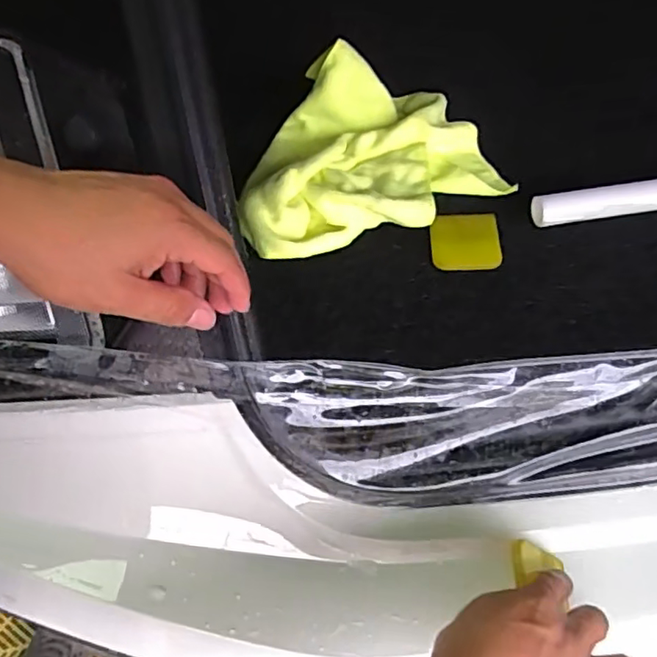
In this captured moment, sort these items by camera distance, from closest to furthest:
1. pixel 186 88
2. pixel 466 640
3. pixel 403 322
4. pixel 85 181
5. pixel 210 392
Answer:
pixel 85 181, pixel 466 640, pixel 186 88, pixel 210 392, pixel 403 322

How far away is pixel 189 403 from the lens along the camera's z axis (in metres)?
0.42

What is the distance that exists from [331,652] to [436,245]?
369 millimetres

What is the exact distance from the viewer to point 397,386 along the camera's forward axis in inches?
16.63

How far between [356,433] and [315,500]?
2.36 inches

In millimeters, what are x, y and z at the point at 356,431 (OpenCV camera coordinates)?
(20, 76, 430)

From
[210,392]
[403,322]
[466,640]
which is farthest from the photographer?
[403,322]

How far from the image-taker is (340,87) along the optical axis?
0.65 m

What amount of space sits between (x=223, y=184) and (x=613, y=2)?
89.6cm

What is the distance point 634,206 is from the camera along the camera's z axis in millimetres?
571

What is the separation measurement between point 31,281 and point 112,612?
26.7 centimetres

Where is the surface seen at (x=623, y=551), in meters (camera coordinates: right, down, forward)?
(0.223, 0.169, 0.439)

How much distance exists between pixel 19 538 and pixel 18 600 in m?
0.06

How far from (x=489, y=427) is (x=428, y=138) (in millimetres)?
342

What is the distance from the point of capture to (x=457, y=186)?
0.61m

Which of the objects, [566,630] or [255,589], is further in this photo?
[255,589]

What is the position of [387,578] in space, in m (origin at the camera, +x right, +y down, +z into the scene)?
(0.044, 0.188, 0.436)

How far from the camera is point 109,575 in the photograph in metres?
0.42

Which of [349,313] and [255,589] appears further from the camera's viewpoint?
[349,313]

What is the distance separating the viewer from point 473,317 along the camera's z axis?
20.43 inches

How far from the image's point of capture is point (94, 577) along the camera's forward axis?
0.42 m

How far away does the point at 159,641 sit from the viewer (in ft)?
1.40

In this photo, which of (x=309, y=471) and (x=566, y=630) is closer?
(x=566, y=630)
